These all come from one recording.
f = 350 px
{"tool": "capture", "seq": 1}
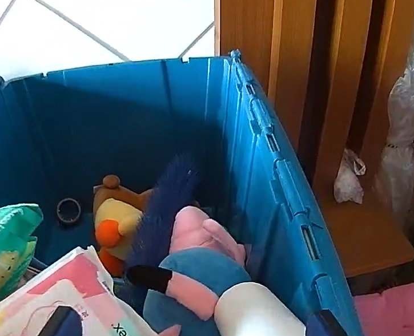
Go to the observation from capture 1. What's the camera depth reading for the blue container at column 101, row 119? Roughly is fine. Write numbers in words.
fifty-seven centimetres

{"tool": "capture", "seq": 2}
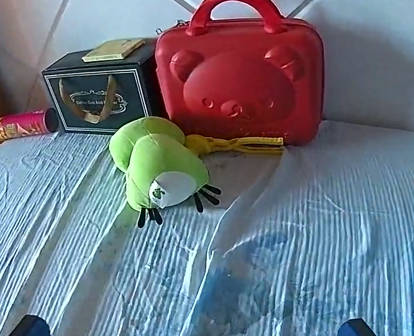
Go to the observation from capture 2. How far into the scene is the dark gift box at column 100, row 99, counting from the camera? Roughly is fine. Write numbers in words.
seventy-five centimetres

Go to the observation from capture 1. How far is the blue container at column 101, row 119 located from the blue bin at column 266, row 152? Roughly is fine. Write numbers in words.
thirty-six centimetres

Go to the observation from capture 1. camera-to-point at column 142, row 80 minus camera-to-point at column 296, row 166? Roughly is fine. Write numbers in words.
twenty-six centimetres

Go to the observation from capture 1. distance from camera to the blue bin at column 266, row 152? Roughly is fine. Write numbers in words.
thirty-one centimetres

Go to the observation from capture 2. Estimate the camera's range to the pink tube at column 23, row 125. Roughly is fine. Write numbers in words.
eighty-five centimetres

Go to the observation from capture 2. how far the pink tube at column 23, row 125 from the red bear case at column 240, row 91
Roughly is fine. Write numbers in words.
sixty centimetres

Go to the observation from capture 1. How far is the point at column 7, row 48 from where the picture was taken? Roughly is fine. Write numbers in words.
seventy-three centimetres

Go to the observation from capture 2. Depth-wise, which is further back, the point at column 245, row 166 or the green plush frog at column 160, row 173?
the point at column 245, row 166

